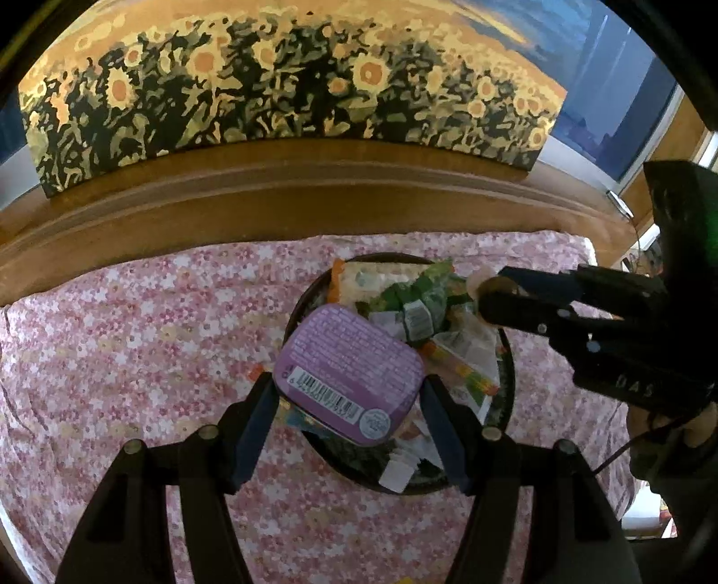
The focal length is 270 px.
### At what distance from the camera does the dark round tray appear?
about 14.5 centimeters

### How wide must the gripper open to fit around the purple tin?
about 5.7 centimeters

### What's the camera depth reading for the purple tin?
about 10.6 centimeters

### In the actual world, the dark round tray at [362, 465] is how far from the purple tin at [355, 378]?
about 7.9 centimeters

